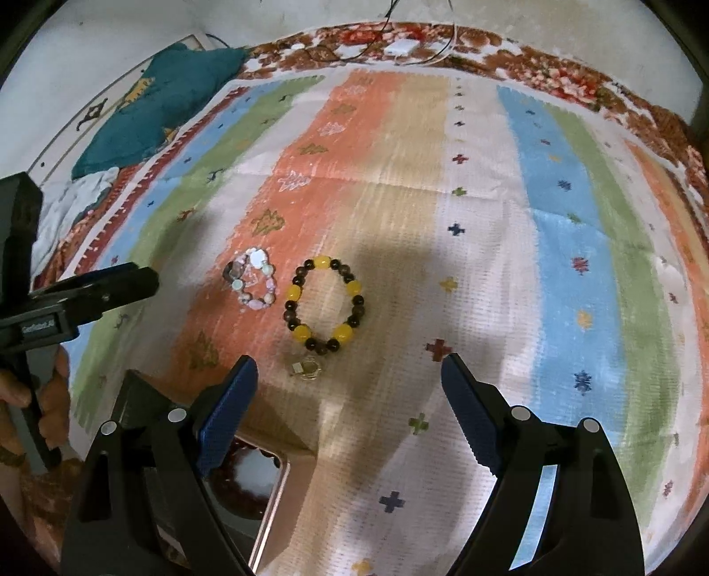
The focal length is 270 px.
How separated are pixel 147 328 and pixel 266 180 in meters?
0.228

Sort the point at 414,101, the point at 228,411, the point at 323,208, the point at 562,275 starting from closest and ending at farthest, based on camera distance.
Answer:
the point at 228,411 < the point at 562,275 < the point at 323,208 < the point at 414,101

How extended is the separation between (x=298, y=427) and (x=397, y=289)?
13.3cm

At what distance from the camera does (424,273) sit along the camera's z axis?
22.4 cm

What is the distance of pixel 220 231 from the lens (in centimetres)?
28.2

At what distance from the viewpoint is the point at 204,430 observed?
66 millimetres

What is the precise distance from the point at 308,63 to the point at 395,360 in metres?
0.794

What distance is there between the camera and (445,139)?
313 millimetres

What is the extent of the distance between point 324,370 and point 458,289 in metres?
0.125

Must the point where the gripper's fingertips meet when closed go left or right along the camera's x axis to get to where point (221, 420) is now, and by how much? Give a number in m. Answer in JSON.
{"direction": "left", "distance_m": 0.046}

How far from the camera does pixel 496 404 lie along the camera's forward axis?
0.254 feet

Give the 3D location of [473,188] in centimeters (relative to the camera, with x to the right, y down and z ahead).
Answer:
(13.1, -11.2, 26.2)

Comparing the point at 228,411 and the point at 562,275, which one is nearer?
the point at 228,411

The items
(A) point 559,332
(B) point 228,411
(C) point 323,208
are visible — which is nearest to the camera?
(B) point 228,411

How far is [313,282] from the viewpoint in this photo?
0.769 ft

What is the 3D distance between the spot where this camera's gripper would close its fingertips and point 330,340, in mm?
75

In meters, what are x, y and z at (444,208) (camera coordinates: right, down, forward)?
(0.091, -0.083, 0.253)

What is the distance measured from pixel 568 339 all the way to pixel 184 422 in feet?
0.850

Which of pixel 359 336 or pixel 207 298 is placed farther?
pixel 207 298

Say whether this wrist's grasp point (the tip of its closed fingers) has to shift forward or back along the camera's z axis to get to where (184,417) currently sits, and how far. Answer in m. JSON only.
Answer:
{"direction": "back", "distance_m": 0.061}

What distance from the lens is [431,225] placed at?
24.6cm

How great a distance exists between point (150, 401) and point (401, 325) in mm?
192

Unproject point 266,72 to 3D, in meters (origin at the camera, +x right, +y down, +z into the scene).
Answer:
(-0.249, -0.632, 0.571)

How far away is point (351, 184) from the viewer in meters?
0.287

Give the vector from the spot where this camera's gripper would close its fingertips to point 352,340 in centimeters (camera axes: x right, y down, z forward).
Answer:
(-0.1, 0.1, 7.5)

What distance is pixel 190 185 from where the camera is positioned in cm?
34.5

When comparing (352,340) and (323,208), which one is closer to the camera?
(352,340)
